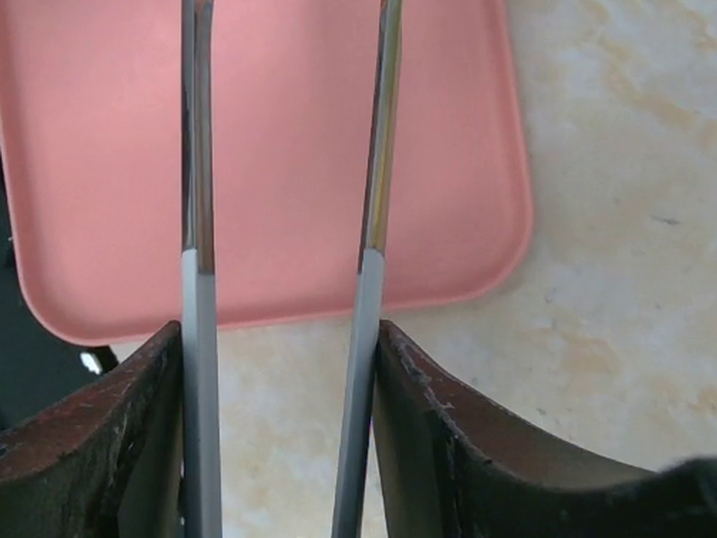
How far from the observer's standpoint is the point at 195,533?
0.121m

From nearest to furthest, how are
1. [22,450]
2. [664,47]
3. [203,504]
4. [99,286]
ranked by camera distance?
[22,450] → [203,504] → [664,47] → [99,286]

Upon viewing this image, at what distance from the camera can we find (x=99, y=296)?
26.9cm

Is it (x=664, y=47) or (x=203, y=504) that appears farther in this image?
(x=664, y=47)

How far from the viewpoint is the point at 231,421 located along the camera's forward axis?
0.888 feet

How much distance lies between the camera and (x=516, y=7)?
250mm

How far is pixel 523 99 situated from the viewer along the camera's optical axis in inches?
9.92

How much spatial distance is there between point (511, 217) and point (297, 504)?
15.2 cm

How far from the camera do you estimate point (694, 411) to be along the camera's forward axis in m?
0.254

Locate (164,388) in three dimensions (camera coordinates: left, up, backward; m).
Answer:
(0.034, -0.021, -0.106)

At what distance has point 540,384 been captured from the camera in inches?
10.16

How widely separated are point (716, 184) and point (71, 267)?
10.61 inches

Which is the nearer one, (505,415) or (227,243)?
(505,415)

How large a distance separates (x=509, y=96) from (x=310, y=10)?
8.9 centimetres

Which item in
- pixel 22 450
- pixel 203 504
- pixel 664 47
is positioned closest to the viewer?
pixel 22 450

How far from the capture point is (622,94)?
0.249 meters

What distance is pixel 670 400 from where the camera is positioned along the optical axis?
0.254 m

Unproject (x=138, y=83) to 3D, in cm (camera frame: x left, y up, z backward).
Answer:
(9.7, 8.2, -26.2)

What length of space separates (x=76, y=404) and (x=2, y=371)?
0.733 feet

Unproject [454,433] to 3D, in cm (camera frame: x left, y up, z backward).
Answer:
(-1.3, -2.2, -8.5)

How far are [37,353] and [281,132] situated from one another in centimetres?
15.2

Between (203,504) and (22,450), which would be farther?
(203,504)

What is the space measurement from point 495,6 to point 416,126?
54mm
